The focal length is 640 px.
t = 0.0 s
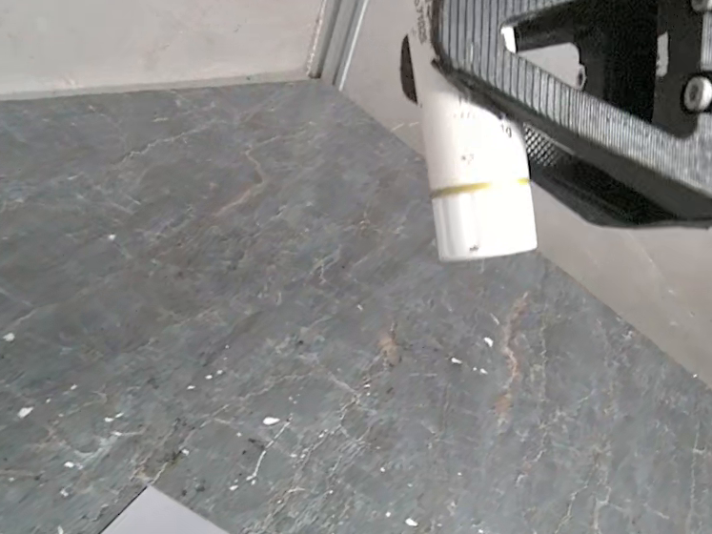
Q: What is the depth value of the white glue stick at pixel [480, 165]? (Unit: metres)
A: about 0.151 m
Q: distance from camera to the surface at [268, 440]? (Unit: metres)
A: about 0.403 m
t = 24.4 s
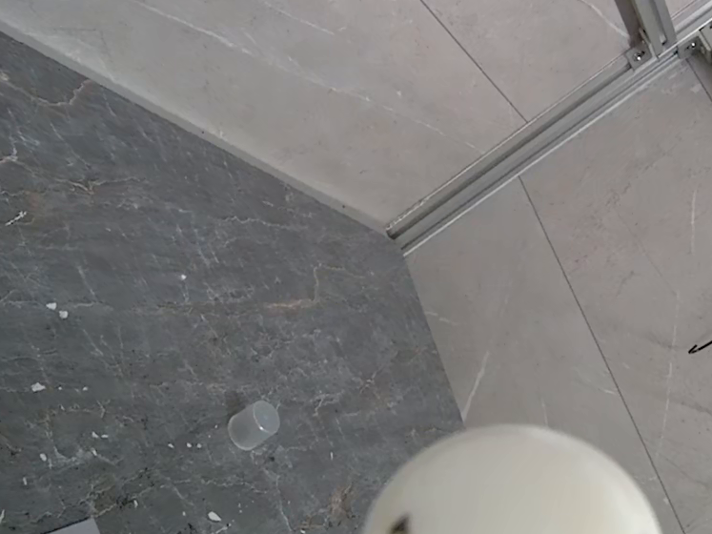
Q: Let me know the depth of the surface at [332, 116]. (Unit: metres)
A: about 0.727 m
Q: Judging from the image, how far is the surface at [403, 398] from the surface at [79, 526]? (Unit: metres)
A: about 0.369 m
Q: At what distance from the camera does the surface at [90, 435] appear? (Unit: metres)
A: about 0.402 m
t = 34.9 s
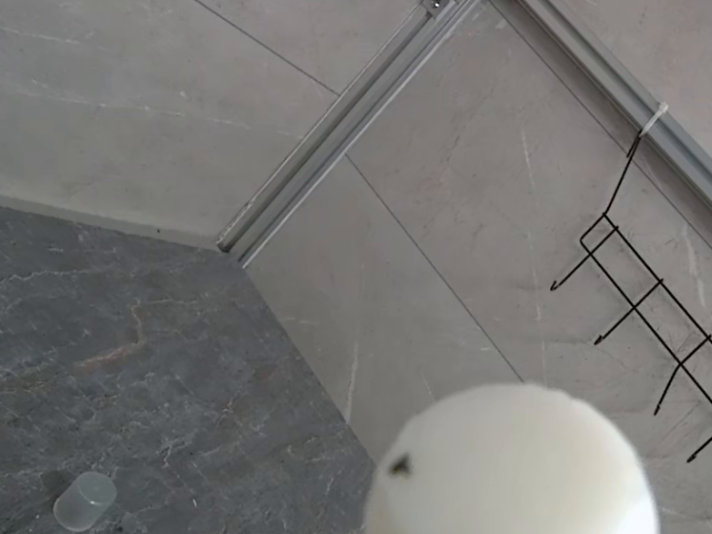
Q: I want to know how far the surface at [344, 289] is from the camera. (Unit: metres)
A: about 0.850 m
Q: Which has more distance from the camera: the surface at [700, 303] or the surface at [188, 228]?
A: the surface at [188, 228]
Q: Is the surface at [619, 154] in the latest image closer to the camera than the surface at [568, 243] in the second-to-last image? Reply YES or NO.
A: YES
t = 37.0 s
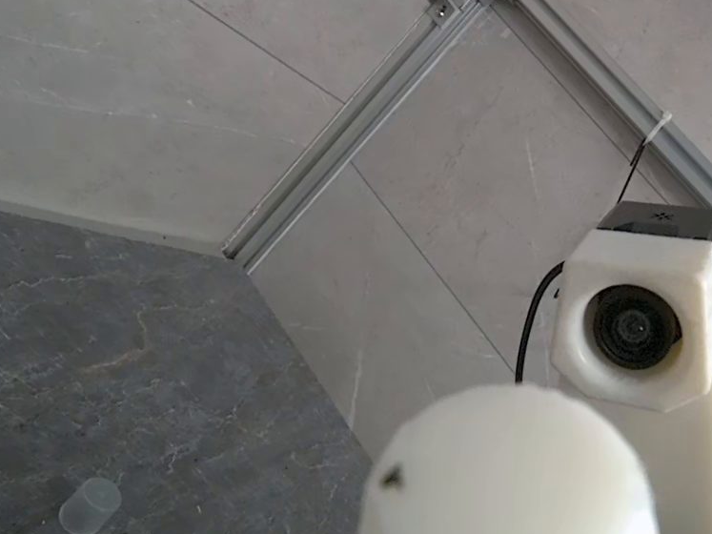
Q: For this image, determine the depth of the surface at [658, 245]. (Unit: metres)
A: about 0.124 m
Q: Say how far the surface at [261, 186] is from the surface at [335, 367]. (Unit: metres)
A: about 0.232 m
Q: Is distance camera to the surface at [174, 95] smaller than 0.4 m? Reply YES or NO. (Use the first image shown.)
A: NO
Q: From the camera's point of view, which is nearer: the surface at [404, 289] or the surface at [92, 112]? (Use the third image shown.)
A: the surface at [92, 112]
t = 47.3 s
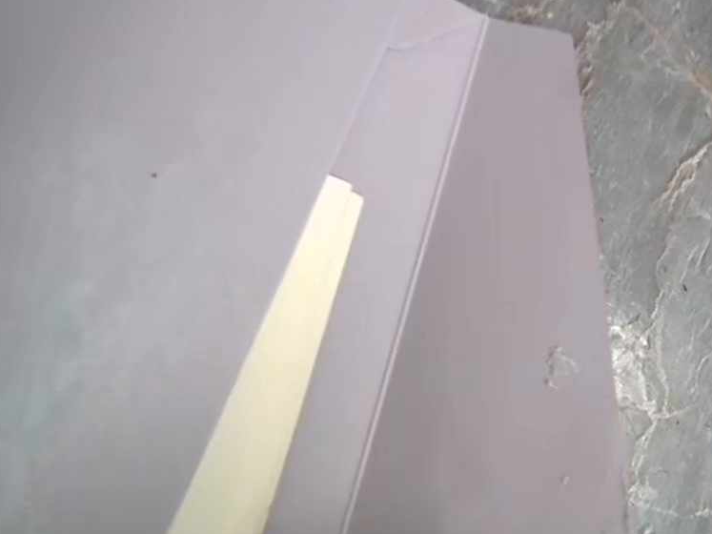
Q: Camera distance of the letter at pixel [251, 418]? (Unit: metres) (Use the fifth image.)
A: about 0.113 m
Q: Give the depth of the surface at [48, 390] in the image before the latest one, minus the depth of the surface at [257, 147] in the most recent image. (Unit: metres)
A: 0.400 m
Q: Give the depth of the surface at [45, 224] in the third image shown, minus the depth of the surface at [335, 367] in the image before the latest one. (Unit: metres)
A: -0.189 m
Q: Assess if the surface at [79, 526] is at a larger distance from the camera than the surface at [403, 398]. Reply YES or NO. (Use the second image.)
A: NO
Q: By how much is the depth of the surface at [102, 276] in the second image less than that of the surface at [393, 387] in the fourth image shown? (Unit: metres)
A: 0.328 m
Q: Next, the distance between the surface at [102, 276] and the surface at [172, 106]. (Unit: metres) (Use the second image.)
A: about 0.219 m
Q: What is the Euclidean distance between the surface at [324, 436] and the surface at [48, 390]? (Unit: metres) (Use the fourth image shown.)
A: about 0.279 m
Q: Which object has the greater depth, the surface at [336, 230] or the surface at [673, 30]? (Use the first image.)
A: the surface at [336, 230]
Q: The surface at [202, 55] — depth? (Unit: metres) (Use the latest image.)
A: about 0.121 m
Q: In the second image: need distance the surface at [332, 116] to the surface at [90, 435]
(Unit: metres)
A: about 0.423 m
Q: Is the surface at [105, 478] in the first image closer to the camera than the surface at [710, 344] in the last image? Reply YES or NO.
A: NO
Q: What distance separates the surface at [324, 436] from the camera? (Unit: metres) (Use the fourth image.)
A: about 0.712 m
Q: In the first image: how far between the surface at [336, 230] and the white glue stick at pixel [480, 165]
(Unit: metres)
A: about 0.445 m
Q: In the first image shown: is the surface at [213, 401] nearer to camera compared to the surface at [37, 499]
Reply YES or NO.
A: NO
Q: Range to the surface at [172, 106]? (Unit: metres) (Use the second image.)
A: about 0.644 m
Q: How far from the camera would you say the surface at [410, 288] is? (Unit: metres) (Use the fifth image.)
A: about 0.120 m
